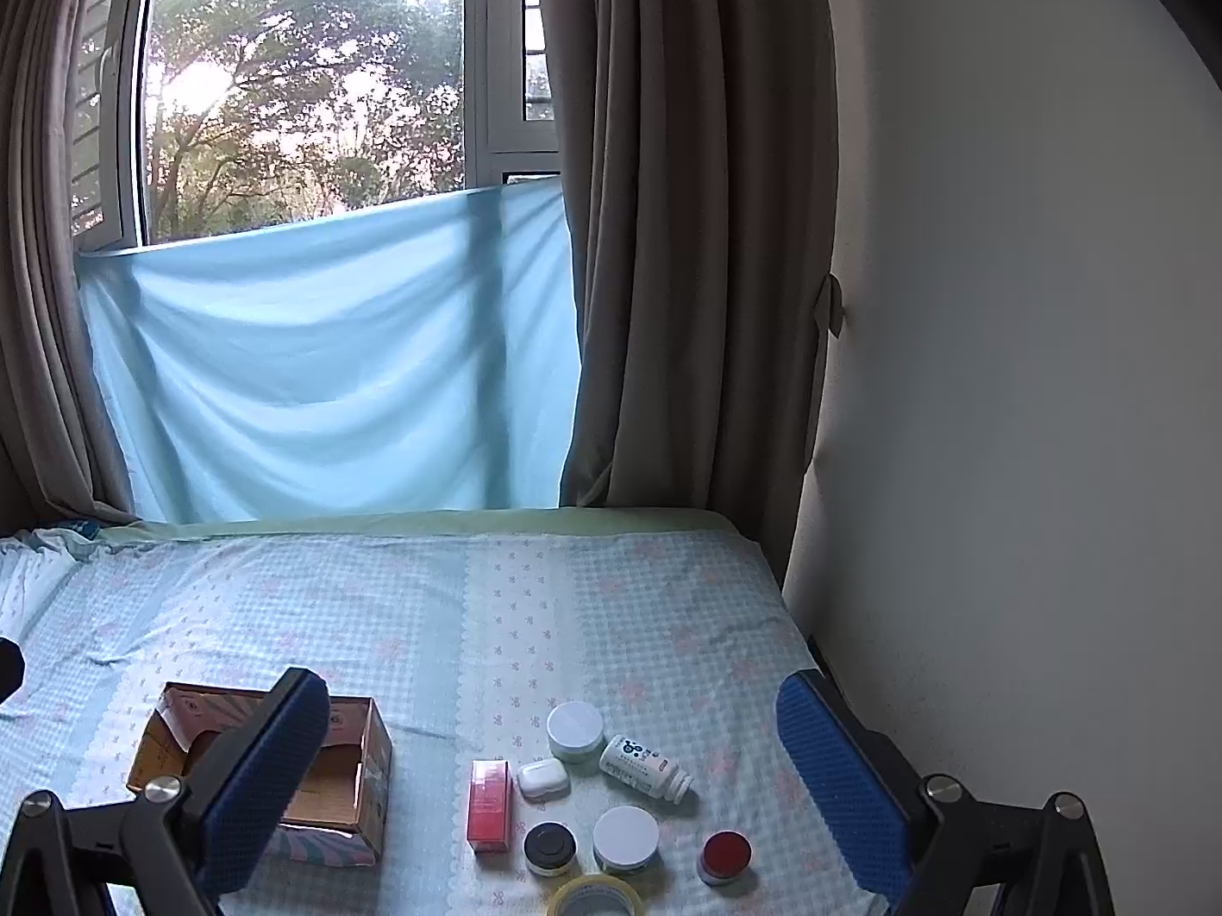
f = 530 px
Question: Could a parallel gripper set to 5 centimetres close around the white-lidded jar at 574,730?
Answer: No

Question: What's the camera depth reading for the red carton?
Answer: Approximately 52.1 centimetres

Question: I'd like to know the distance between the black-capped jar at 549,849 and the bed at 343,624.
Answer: Approximately 49.5 centimetres

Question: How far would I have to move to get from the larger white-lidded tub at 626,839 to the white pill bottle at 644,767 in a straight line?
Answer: Approximately 9.6 centimetres

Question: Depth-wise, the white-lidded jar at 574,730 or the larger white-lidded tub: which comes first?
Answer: The larger white-lidded tub

